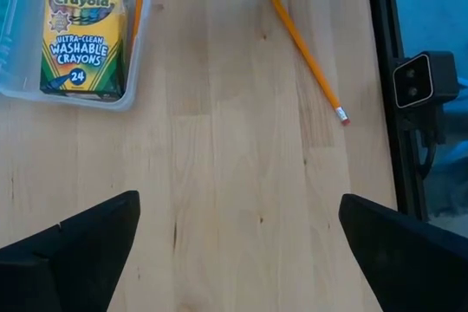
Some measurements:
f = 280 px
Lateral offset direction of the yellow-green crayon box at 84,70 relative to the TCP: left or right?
For the yellow-green crayon box, it's left.
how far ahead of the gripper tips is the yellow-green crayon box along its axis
Approx. 17.6 cm.
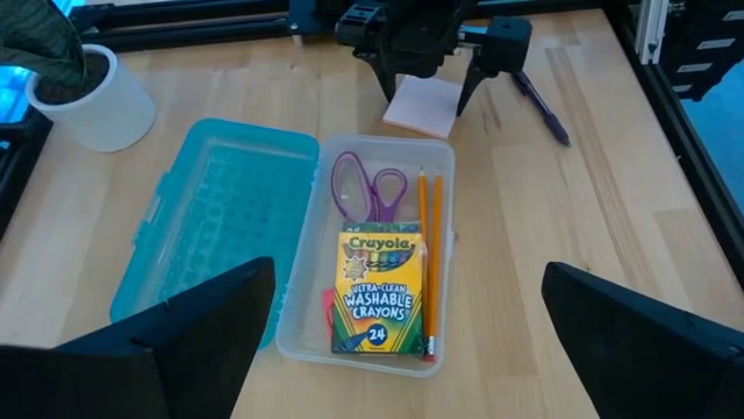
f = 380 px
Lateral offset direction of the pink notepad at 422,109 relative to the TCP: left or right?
For the pink notepad at 422,109, it's right.
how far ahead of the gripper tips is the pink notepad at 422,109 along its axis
Approx. 34.7 cm.
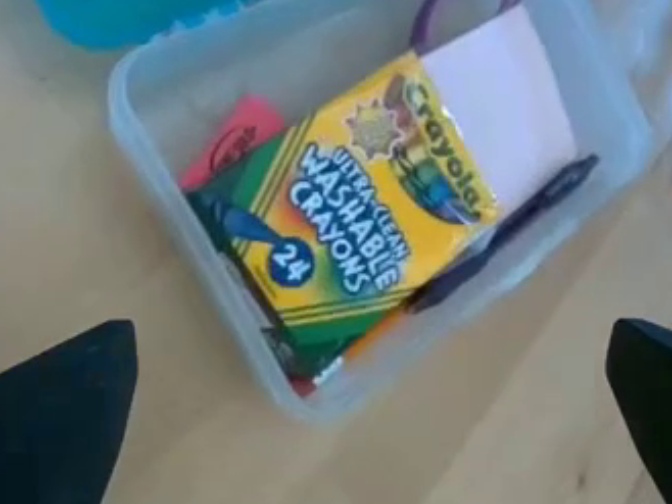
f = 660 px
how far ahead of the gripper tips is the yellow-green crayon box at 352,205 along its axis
Approx. 11.3 cm.
